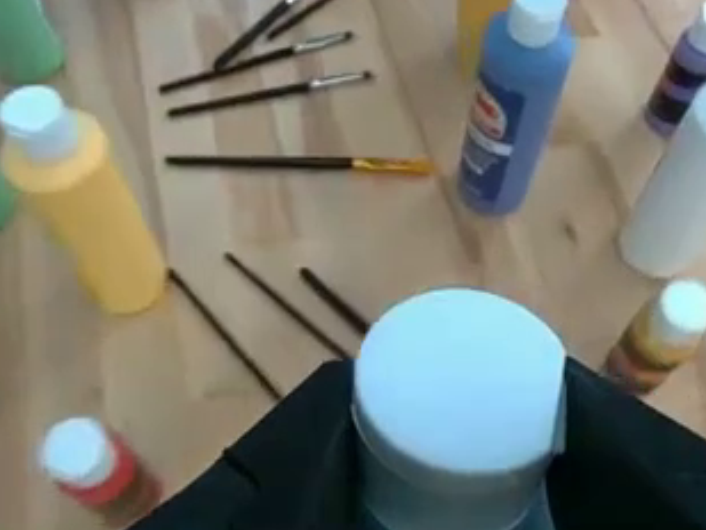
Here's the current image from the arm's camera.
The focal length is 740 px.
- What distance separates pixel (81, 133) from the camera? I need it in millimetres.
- Pixel (81, 133) sits 357 millimetres from the camera.
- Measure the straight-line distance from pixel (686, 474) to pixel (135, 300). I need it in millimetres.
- distance from pixel (686, 474) to pixel (135, 300) is roughly 416 millimetres
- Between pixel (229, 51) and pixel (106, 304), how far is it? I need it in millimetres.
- A string stretched from pixel (106, 304) to pixel (229, 51) would measure 224 millimetres.
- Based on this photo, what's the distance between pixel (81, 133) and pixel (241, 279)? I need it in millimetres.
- The real-world distance between pixel (81, 133) and pixel (241, 279) is approximately 149 millimetres.
